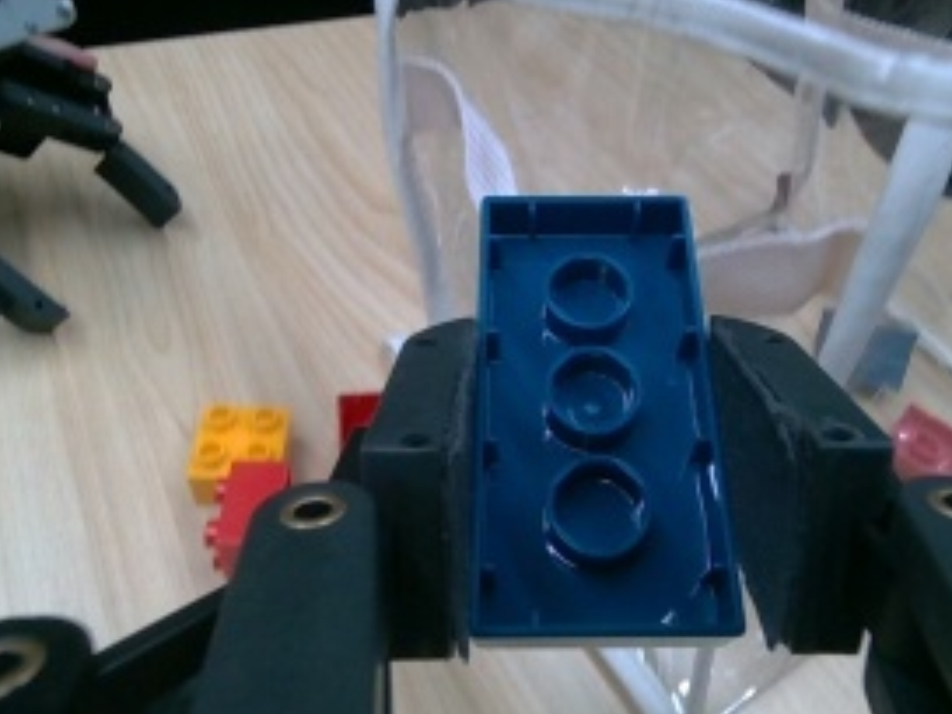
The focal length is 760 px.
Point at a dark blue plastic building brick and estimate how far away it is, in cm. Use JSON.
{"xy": [600, 554], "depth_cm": 7.9}
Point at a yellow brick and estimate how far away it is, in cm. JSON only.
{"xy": [239, 428], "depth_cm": 28.0}
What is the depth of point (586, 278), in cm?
10.0
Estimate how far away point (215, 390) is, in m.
0.313
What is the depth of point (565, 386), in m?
0.093
